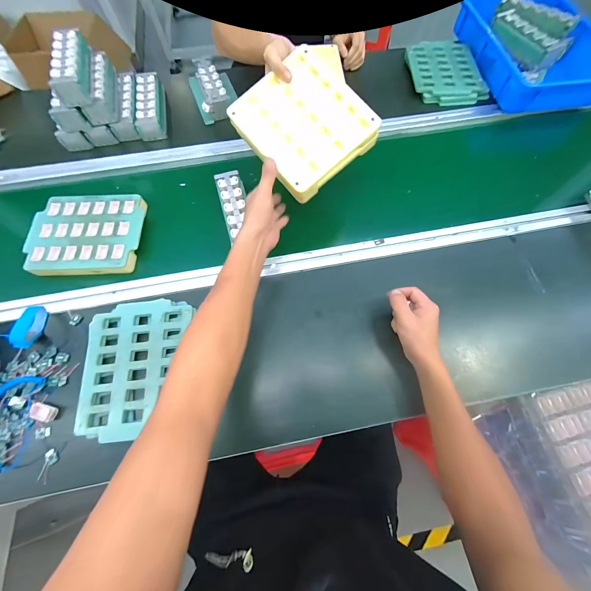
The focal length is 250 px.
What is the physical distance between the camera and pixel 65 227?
53.5 cm

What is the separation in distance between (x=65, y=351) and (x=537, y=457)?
912 mm

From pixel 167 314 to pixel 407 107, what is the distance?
0.819 metres

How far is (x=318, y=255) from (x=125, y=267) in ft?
1.289

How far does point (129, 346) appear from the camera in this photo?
448 mm

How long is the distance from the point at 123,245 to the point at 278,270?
323mm

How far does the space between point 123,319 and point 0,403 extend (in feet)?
0.744

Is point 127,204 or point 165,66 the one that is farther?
point 165,66

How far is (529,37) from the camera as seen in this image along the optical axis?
63.3cm

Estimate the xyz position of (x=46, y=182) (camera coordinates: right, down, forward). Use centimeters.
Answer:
(-62.5, -28.5, 63.1)

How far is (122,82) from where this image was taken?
64.8 centimetres

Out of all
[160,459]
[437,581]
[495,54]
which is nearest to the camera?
[160,459]

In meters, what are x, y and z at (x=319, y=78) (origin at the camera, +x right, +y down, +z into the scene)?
(0.041, -0.366, 0.423)

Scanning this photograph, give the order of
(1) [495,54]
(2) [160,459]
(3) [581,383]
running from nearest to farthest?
(2) [160,459]
(3) [581,383]
(1) [495,54]

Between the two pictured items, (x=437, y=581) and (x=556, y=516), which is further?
(x=556, y=516)

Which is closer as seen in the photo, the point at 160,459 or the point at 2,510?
the point at 160,459

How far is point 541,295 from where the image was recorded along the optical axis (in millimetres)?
513

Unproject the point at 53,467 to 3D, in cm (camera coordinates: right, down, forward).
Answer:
(-38.3, 27.1, 39.7)

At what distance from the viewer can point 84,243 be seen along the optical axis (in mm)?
518

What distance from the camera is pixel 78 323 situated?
47.3 centimetres

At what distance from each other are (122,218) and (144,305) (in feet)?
0.728

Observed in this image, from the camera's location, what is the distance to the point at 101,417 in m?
0.422

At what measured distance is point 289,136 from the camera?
0.428 meters
